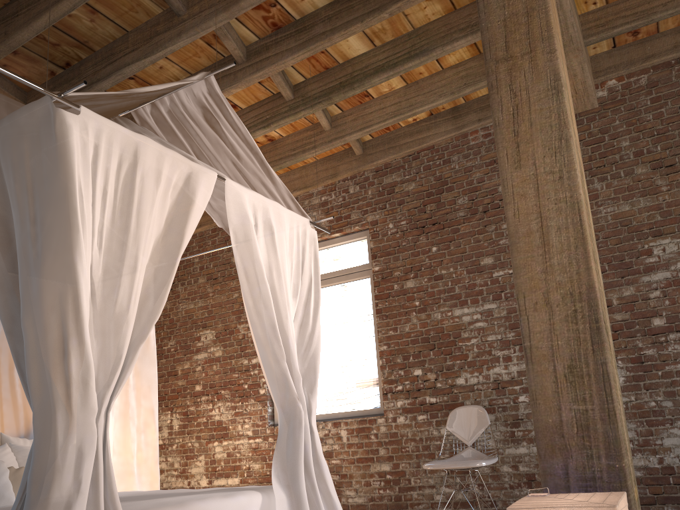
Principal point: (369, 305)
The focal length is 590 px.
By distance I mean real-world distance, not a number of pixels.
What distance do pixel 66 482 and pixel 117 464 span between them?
97.3 inches

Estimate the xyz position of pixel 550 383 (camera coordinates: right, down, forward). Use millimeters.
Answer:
(651, 278, 2095)

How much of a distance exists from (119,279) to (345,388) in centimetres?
346

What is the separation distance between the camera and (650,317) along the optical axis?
437 cm

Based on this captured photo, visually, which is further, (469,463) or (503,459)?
(503,459)

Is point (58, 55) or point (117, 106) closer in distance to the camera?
point (117, 106)

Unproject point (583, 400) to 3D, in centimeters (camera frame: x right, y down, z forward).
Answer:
(75, 33, 203)

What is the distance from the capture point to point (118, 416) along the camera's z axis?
14.1 ft

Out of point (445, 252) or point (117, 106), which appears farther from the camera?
point (445, 252)

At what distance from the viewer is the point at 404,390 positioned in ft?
17.1

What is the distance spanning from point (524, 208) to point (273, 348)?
1.60 metres

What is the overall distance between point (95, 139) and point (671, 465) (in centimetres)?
413

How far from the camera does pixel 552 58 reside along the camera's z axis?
7.46ft

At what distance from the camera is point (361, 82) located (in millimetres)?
4418

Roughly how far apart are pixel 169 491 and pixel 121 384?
153 cm

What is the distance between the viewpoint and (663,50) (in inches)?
180

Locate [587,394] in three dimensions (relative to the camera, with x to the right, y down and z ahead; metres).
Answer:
(0.76, 0.31, 2.03)

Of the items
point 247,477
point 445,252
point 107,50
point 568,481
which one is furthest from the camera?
point 247,477

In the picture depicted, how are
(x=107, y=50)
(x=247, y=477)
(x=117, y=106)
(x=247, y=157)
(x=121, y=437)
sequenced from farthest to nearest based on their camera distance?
(x=247, y=477)
(x=121, y=437)
(x=107, y=50)
(x=247, y=157)
(x=117, y=106)

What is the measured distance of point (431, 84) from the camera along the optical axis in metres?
4.81

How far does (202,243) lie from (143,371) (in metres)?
2.58

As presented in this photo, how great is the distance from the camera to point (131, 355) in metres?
2.35

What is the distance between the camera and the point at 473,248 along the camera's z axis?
511 centimetres
